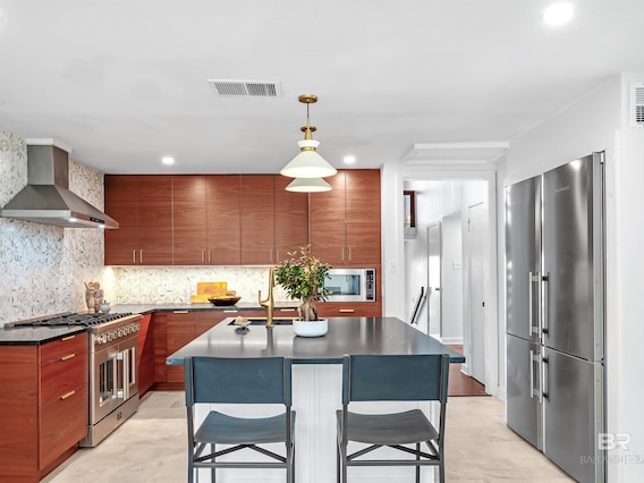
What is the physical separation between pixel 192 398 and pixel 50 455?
1.84m

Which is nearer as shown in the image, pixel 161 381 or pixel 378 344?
pixel 378 344

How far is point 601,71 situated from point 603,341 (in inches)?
62.2

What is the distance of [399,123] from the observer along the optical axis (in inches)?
150

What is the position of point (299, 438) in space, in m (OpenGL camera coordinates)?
(-0.12, -1.10, -2.74)

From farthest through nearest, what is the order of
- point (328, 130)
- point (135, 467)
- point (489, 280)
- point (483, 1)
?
point (489, 280)
point (328, 130)
point (135, 467)
point (483, 1)

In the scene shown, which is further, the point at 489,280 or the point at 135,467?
the point at 489,280

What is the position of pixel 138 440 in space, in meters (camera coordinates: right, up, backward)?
(-1.48, -1.60, -3.94)

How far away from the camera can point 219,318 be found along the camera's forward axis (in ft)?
18.0

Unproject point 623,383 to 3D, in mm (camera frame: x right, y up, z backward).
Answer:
(1743, -825, -2895)

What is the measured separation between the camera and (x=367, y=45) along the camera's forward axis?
2.46 m

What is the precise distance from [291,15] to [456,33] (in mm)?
792

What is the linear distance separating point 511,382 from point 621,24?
2.80 metres

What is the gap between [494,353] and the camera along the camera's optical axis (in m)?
5.17

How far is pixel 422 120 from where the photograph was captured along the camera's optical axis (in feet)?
12.4

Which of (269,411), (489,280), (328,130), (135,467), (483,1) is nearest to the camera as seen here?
(483,1)

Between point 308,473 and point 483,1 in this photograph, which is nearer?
point 483,1

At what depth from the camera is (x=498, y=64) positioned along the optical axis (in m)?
2.72

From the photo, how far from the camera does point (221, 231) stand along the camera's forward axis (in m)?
5.84

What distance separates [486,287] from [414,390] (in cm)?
343

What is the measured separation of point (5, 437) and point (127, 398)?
4.76 ft

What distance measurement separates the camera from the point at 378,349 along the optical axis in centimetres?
258

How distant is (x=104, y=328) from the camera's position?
3943mm
